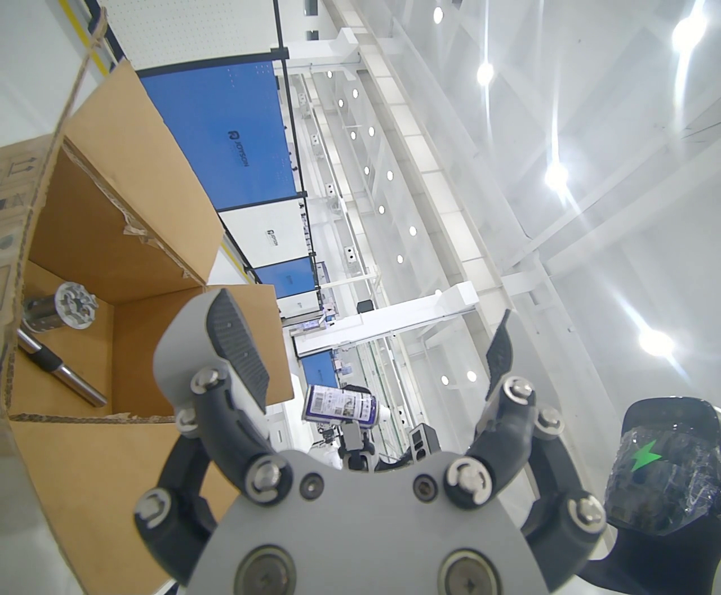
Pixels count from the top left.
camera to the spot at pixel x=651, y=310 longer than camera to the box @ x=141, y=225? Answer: yep
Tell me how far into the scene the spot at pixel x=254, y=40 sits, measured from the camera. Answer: 1.71 m
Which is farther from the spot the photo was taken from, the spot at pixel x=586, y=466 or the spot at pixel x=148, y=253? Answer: the spot at pixel x=586, y=466
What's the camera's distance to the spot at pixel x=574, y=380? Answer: 4.09 m
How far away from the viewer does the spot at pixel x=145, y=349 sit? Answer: 0.42 m
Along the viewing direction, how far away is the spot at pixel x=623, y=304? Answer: 3.30 m
